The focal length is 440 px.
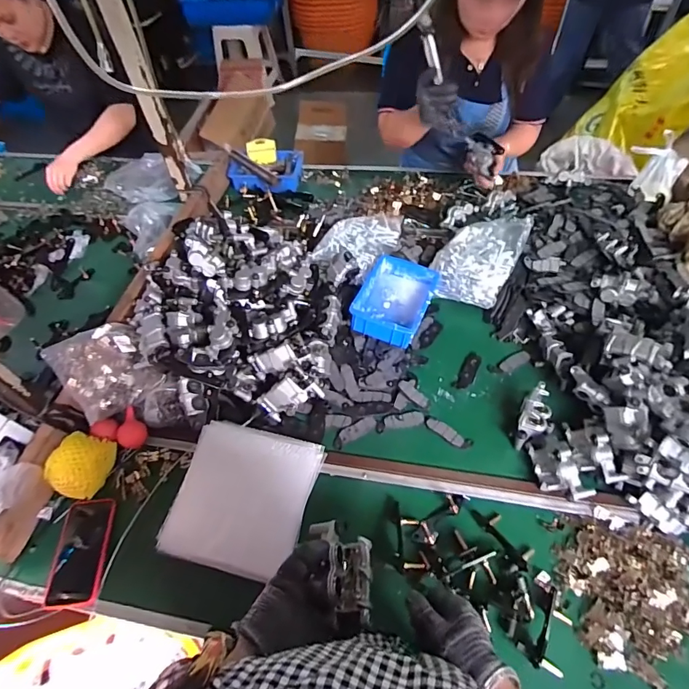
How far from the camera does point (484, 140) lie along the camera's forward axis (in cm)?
108.0

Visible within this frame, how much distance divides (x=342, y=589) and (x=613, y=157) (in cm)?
179.5

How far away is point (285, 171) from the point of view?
125.3 cm

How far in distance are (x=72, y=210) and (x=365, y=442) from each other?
108.7 cm

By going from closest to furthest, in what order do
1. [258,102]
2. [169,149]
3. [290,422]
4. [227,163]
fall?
[290,422], [169,149], [227,163], [258,102]

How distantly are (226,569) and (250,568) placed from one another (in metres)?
0.04

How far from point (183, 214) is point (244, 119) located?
71.2 centimetres

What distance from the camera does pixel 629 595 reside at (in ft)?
2.02

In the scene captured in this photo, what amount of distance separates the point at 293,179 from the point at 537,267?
0.70 m

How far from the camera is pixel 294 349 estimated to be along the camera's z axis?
2.610 feet

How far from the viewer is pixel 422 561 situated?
662 millimetres

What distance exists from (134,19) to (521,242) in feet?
2.92

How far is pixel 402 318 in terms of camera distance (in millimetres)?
911

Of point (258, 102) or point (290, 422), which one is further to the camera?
point (258, 102)

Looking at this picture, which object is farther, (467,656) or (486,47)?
(486,47)

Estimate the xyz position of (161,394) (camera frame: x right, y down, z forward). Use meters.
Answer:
(-0.346, 0.095, 0.823)

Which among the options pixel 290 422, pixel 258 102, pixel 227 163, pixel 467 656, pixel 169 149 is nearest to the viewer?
pixel 467 656

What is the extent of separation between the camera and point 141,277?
3.092ft

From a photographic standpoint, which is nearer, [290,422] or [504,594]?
[504,594]

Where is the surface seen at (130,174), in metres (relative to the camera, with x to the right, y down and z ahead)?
(-0.623, -0.496, 1.270)

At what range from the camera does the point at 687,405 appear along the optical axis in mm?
659

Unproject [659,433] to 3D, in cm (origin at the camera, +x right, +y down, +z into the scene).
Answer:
(47.6, 13.4, 65.8)

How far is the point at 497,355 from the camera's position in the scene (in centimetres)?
87.2
